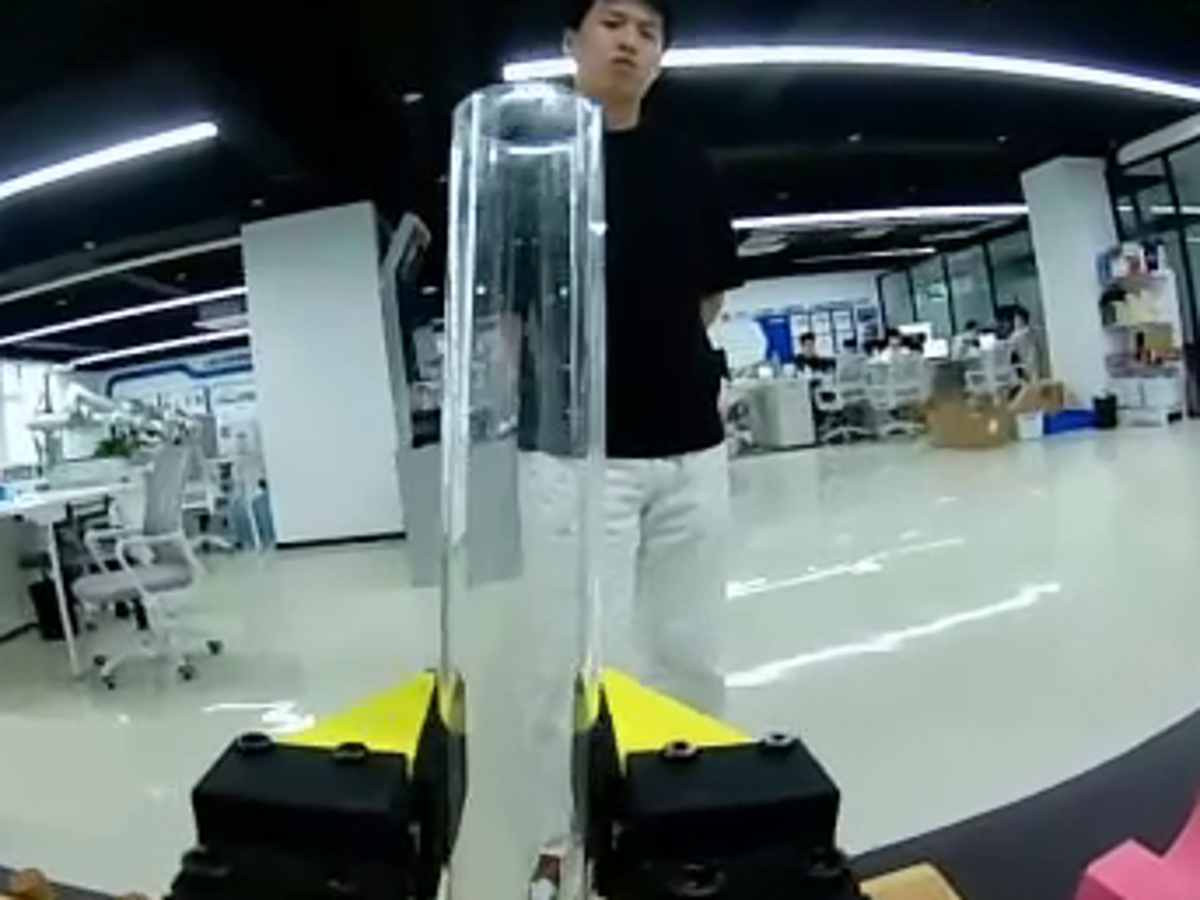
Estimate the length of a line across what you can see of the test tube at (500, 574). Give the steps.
Actual size ~ 1.9 cm
Edges: (442, 574), (596, 574)
Apparent size = 596 - 442 = 154 px
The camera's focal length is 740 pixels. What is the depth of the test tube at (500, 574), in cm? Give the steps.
Distance from the camera = focal length * actual size / apparent size = 740 * 1.9 / 154 = 9.1 cm
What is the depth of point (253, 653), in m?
2.790
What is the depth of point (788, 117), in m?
4.587
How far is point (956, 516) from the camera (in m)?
3.385
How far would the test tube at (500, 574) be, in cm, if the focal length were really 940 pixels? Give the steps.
Distance from the camera = focal length * actual size / apparent size = 940 * 1.9 / 154 = 11.6 cm
